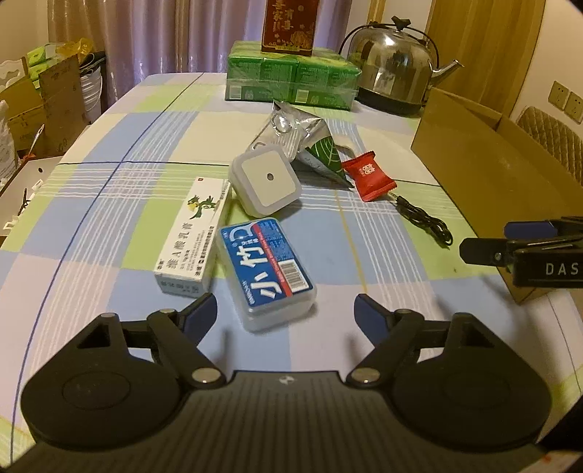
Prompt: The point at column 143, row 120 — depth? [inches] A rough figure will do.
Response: 16in.

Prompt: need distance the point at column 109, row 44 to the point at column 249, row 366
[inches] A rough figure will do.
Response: 68in.

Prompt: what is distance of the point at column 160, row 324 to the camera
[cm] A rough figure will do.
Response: 9cm.

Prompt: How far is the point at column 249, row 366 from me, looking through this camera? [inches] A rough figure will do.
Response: 7in.

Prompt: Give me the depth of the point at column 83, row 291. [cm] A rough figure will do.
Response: 18cm.

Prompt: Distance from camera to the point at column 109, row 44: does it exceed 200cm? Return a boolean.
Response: False

